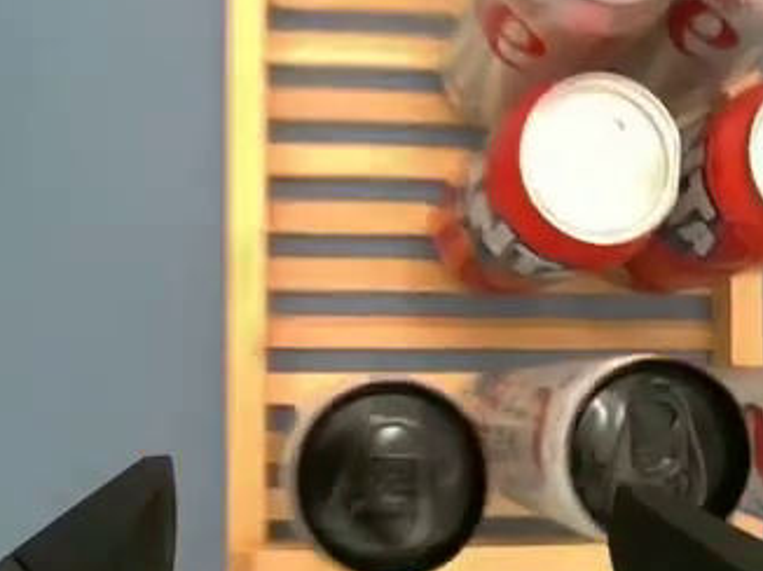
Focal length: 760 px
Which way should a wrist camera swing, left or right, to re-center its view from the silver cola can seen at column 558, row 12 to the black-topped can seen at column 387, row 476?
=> Left.
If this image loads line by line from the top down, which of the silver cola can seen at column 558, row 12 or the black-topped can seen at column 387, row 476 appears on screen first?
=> The silver cola can.
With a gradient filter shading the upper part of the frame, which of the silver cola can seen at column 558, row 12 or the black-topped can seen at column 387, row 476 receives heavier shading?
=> The silver cola can.
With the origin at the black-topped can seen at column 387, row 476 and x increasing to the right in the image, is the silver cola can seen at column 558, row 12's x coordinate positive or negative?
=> Positive.
